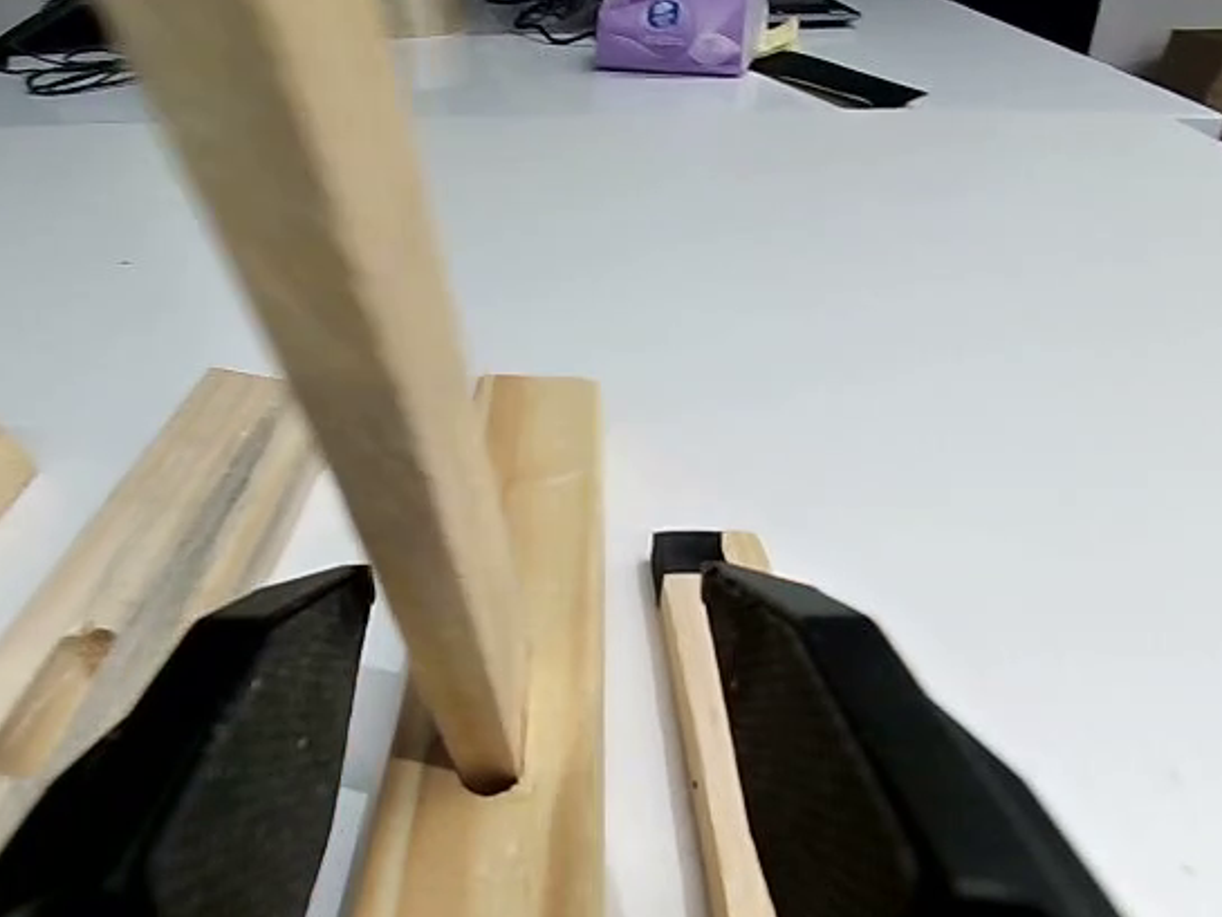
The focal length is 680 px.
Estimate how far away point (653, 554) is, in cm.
15.8
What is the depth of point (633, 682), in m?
0.137
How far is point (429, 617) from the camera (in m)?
0.075
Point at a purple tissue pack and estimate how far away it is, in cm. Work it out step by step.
Location: (671, 19)
Edge pixels: (597, 22), (763, 22)
Span in pixels = 763 - 597 = 166 px
Real span: about 12.4 cm
Distance = focal length * real span / span in pixels = 680 * 12.4 / 166 = 50.8 cm
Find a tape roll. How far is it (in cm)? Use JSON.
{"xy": [422, 3], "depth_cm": 66.0}
